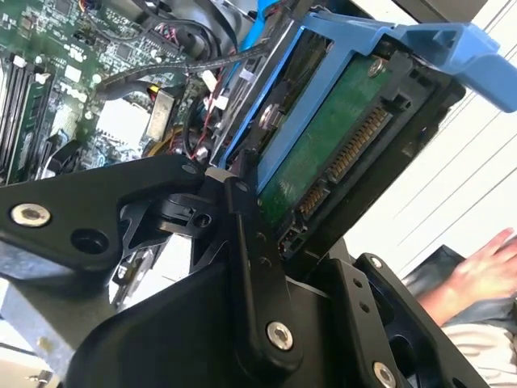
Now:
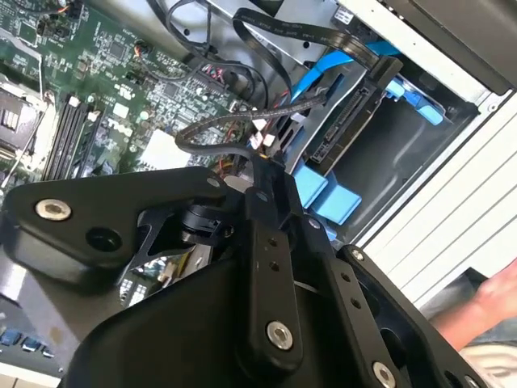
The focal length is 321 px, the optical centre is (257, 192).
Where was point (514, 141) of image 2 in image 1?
[484, 112]
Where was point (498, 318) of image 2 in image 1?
[473, 298]
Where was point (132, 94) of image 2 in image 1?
[83, 56]
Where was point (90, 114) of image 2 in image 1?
[37, 75]
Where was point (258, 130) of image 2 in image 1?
[211, 92]
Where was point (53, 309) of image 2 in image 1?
on the gripper
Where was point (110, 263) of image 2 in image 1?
on the gripper
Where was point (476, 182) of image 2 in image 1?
[445, 155]
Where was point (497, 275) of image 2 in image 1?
[471, 256]
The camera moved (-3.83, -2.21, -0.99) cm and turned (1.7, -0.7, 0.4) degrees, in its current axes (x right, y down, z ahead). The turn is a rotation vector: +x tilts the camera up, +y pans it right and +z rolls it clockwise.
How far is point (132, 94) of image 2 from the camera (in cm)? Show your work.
Match in image 1: (83, 56)
Lens distortion: small
With the camera's turn undone = (83, 56) rotated by (-1.7, 0.7, -0.4) degrees = (89, 69)
Disparity in x = 89 - 132 = -43 px
Pixels from centre = 89 - 257 = -168 px
Depth = (focal length * move right - pixels from centre * move ahead) / disparity = (321 * (-3.83) - (-168) * (-0.99)) / (-43) = (-1229.43 - 166.32) / (-43) = -1395.75 / (-43) = 32.5 cm
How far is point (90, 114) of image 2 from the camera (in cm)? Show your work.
Match in image 1: (37, 75)
Lens distortion: small
With the camera's turn undone = (37, 75) rotated by (-1.7, 0.7, -0.4) degrees = (44, 88)
Disparity in x = 44 - 90 = -46 px
Pixels from centre = 44 - 257 = -213 px
Depth = (focal length * move right - pixels from centre * move ahead) / disparity = (321 * (-3.83) - (-213) * (-0.99)) / (-46) = (-1229.43 - 210.87) / (-46) = -1440.3 / (-46) = 31.3 cm
